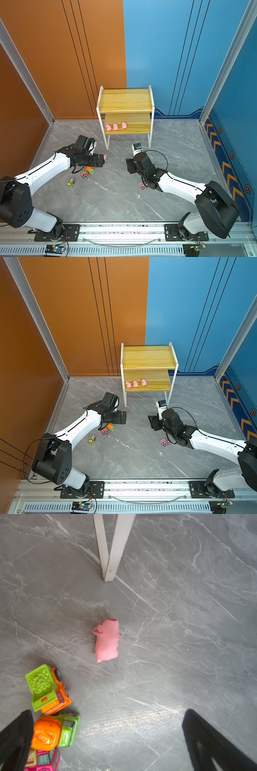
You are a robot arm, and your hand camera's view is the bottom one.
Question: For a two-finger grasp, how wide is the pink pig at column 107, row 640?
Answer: Around 2.7 centimeters

